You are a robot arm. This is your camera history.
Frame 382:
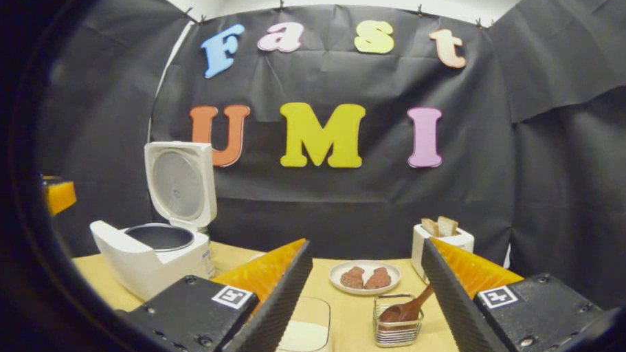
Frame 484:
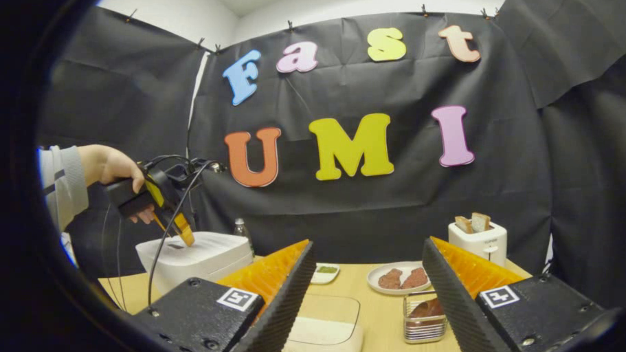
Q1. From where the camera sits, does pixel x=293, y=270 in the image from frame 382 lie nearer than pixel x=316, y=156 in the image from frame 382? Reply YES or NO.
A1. YES

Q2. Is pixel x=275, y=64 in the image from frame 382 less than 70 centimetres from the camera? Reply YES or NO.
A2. NO

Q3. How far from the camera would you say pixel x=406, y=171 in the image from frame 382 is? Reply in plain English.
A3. The picture puts pixel x=406, y=171 in the image from frame 382 at a depth of 87.5 centimetres.

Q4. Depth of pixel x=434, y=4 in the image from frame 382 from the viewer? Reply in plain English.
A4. The depth of pixel x=434, y=4 in the image from frame 382 is 88.9 centimetres.

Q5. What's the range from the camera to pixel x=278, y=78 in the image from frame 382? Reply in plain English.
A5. Relative to the camera, pixel x=278, y=78 in the image from frame 382 sits at a depth of 92.0 centimetres.

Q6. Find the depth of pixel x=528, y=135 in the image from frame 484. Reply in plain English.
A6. Relative to the camera, pixel x=528, y=135 in the image from frame 484 sits at a depth of 61.4 centimetres.

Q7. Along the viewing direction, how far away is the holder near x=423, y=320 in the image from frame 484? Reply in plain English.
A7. Measured from the camera, the holder near x=423, y=320 in the image from frame 484 is 25.9 centimetres away.

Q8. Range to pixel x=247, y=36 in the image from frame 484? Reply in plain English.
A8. The distance from the camera to pixel x=247, y=36 in the image from frame 484 is 150.0 centimetres.

